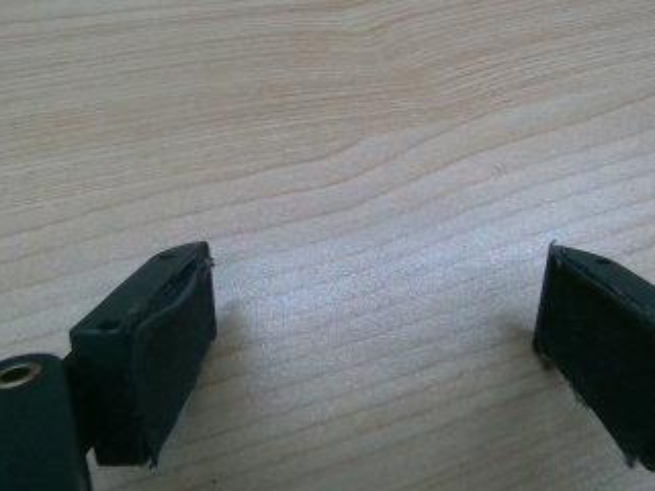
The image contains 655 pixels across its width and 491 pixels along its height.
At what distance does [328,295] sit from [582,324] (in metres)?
0.059

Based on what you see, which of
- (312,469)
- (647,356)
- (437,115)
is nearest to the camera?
(647,356)

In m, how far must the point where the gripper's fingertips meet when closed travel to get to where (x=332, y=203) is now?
0.025

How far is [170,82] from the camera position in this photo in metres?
0.147

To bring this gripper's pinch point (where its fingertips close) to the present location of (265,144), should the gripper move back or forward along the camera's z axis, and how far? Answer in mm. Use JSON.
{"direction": "forward", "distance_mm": 22}

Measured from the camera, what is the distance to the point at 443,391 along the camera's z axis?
0.345 feet

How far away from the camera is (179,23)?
15.9cm

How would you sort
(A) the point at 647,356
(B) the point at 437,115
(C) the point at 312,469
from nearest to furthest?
(A) the point at 647,356, (C) the point at 312,469, (B) the point at 437,115

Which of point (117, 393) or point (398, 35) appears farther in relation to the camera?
point (398, 35)

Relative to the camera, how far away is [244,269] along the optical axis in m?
0.118

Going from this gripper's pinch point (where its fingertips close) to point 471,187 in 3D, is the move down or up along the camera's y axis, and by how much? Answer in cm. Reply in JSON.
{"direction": "up", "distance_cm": 2.5}

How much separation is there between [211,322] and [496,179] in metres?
0.090

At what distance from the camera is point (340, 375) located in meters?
0.107

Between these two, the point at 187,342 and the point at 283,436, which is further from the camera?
the point at 283,436

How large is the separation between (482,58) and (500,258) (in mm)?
76

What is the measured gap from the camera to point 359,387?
4.15 inches

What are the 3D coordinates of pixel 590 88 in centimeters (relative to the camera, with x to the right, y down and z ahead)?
(8.8, -5.2, 14.6)

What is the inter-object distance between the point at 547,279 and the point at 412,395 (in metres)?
0.042

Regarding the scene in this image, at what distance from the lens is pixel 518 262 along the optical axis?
0.120 m

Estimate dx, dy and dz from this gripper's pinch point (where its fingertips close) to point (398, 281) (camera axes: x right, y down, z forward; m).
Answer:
(0.007, 0.002, 0.004)

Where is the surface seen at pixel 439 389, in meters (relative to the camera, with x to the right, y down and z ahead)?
(0.027, 0.034, 0.105)

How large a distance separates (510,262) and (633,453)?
60 millimetres

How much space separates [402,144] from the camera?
0.445ft

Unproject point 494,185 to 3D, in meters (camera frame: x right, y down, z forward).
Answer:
(0.049, -0.018, 0.130)

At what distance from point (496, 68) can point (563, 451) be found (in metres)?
0.119

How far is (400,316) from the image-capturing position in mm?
113
